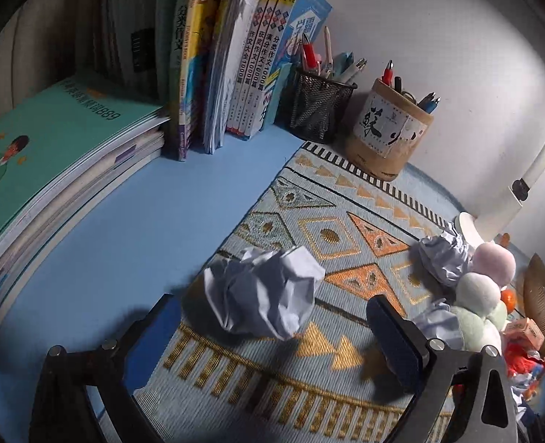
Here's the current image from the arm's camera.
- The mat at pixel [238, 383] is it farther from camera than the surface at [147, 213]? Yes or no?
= no
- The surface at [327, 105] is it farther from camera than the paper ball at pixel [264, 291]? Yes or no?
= yes
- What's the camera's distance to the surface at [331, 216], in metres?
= 0.212
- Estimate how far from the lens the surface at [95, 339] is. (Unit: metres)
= 0.093
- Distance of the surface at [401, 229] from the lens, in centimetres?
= 23.0
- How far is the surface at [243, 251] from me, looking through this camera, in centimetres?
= 15.8
